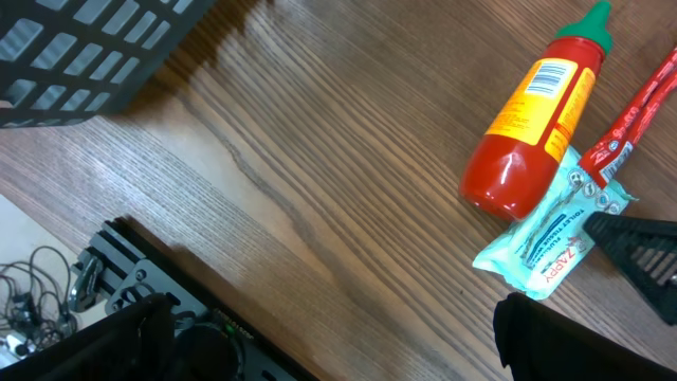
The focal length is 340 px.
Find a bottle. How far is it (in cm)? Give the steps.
Position in the image: (518, 155)
Opposite edges: (516, 91), (577, 121)
Span in the image = √((577 - 516)² + (121 - 91)²) = 68 px
Real span ≈ 4.9 cm
Depth = focal length × real span / span in the image = 340 × 4.9 / 68 = 24.5 cm
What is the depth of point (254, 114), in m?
0.31
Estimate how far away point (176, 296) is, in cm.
30.4
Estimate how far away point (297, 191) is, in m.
0.32
